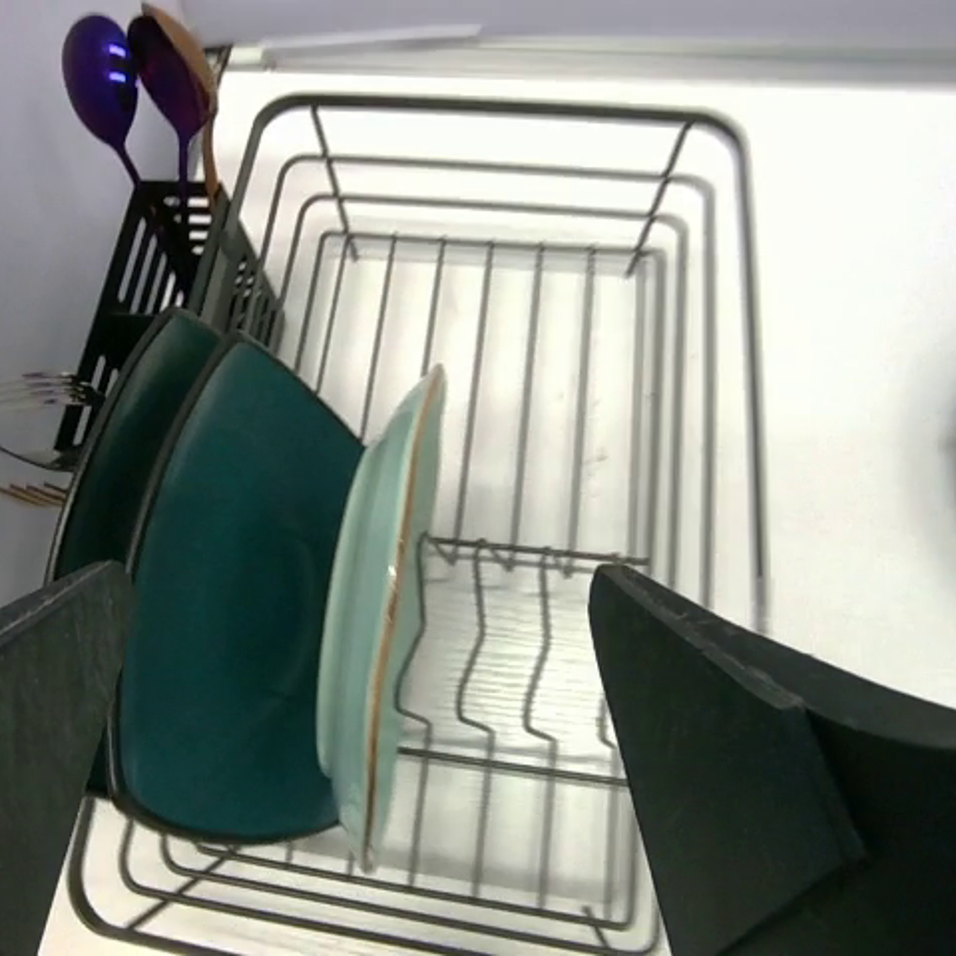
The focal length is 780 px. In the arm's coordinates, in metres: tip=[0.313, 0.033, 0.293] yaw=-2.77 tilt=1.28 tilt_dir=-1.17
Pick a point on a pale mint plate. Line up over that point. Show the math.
Pale mint plate: at (387, 578)
Going straight down, the gripper lands at: (394, 658)
Error right in the image ≈ -0.003 m
Error up in the image ≈ 0.024 m
Image right, in the arm's axes = (cos(yaw), sin(yaw)) = (cos(-2.77), sin(-2.77)) = (-0.932, -0.363)
Image up, in the arm's axes = (-sin(yaw), cos(yaw)) = (0.363, -0.932)
Move = error right × image right + error up × image up = -0.003 × (-0.932, -0.363) + 0.024 × (0.363, -0.932) = (0.012, -0.021) m
Goal = tip + move = (0.313, 0.033) + (0.012, -0.021) = (0.325, 0.012) m
Length of the move = √(0.012² + (-0.021)²) = 0.024 m
Lined up before the move (within 0.02 m)? 0.024 ≥ 0.02, so no
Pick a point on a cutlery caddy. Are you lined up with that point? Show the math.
Cutlery caddy: at (168, 239)
Going straight down, the gripper lands at: (394, 658)
Error right in the image ≈ -0.129 m
Error up in the image ≈ 0.235 m
Image right, in the arm's axes = (cos(yaw), sin(yaw)) = (cos(-2.77), sin(-2.77)) = (-0.932, -0.363)
Image up, in the arm's axes = (-sin(yaw), cos(yaw)) = (0.363, -0.932)
Move = error right × image right + error up × image up = -0.129 × (-0.932, -0.363) + 0.235 × (0.363, -0.932) = (0.206, -0.172) m
Goal = tip + move = (0.313, 0.033) + (0.206, -0.172) = (0.519, -0.139) m
Length of the move = √(0.206² + (-0.172)²) = 0.268 m
Lined up (within 0.02 m)? 0.268 ≥ 0.02, so no
